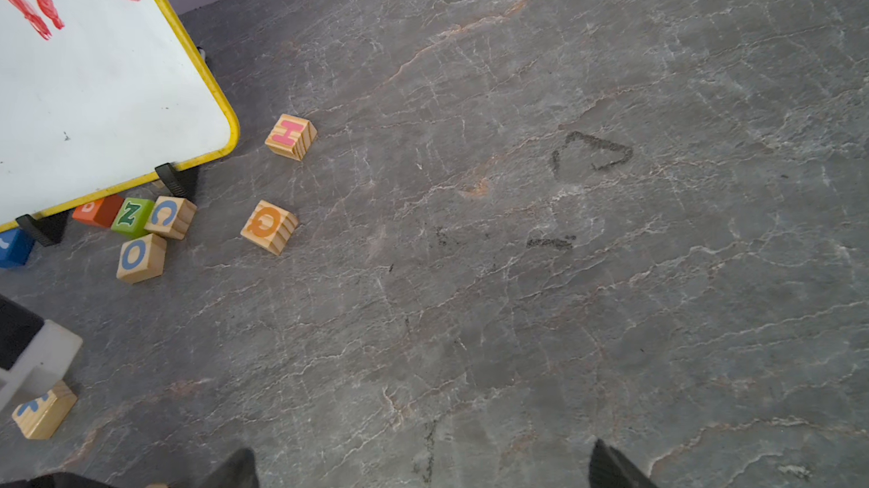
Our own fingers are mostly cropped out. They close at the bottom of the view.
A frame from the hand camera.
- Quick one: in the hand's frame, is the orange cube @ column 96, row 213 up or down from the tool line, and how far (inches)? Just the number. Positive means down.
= +1.3
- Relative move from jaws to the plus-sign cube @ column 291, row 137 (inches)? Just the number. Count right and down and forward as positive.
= -4.2, -1.1, +9.9
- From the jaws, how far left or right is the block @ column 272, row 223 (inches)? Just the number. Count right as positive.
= -4.4
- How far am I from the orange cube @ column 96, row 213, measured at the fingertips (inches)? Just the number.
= 15.1
